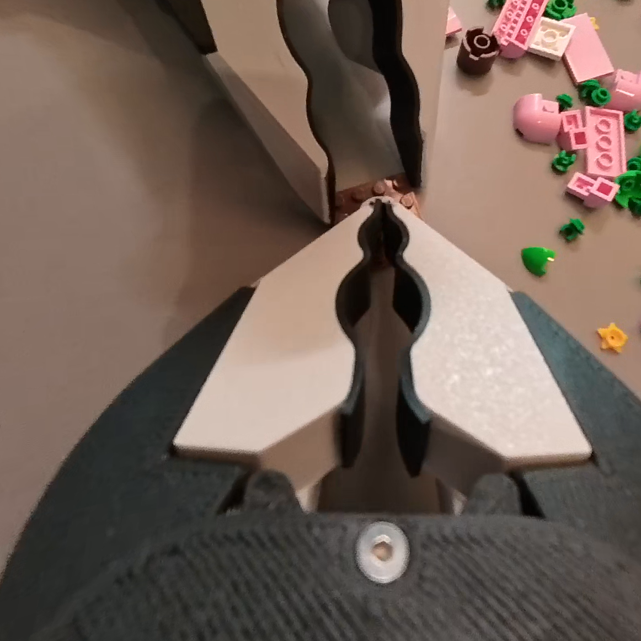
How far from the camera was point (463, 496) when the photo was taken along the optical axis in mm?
78

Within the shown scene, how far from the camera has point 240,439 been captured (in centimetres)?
7.2

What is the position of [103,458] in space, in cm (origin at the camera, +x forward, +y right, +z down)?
(7.2, -2.9, 1.8)

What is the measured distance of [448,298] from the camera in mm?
90

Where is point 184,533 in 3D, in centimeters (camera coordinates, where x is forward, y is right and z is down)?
(5.9, -1.5, 2.3)

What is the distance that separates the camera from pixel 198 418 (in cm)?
7.6

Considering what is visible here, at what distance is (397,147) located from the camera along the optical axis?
14.9 cm

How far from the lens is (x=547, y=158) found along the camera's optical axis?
0.520 ft

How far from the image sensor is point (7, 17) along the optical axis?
18.1cm

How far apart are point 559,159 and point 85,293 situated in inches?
6.97

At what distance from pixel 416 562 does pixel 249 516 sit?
2.0 centimetres

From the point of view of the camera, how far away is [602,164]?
0.503ft

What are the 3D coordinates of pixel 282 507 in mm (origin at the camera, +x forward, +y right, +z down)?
(63, -4, 23)

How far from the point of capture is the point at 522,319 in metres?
0.08
